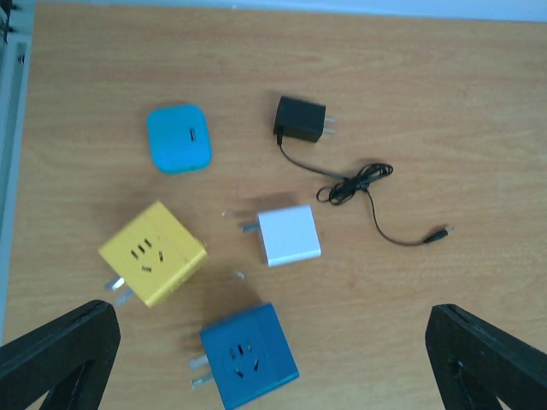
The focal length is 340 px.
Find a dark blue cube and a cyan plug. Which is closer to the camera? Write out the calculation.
Dark blue cube: at (249, 354), depth ≈ 24.4 cm
Cyan plug: at (178, 138), depth ≈ 32.4 cm
Comparison: 24.4 < 32.4
Answer: dark blue cube
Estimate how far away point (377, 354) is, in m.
0.317
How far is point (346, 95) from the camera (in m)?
0.386
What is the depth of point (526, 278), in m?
0.361
